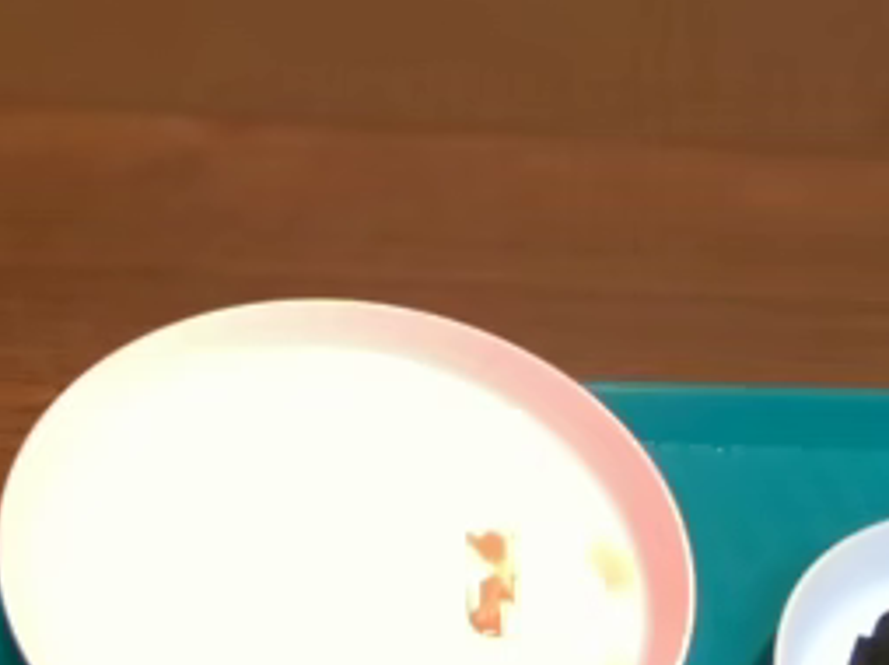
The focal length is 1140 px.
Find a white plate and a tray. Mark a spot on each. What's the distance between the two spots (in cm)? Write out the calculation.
White plate: pixel (271, 467), depth: about 35.2 cm
Tray: pixel (792, 463), depth: about 38.5 cm
Difference in the image plane: about 17.6 cm
Depth difference = 38.5 - 35.2 = 3.3 cm
Straight-line distance = sqrt(difference in the image plane^2 + depth difference^2) = sqrt(17.6^2 + 3.3^2) = 17.9 cm
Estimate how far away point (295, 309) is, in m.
0.380
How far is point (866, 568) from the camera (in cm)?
31.6
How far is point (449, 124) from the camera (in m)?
0.623
